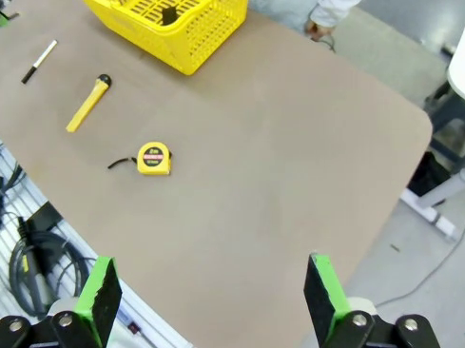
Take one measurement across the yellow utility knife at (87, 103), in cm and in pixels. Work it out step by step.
Real span ≈ 14.3 cm
Edges: (67, 130), (108, 76)
Apparent span = √((108 − 67)² + (130 − 76)²) = 68 px
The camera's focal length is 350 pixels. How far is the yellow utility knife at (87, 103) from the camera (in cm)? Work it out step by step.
Depth = focal length × real span / apparent span = 350 × 14.3 / 68 = 73.6 cm
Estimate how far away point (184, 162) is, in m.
0.62
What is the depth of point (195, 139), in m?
0.64
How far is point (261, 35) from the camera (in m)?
0.70
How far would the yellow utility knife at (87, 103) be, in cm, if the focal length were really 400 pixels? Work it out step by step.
Depth = focal length × real span / apparent span = 400 × 14.3 / 68 = 84.1 cm
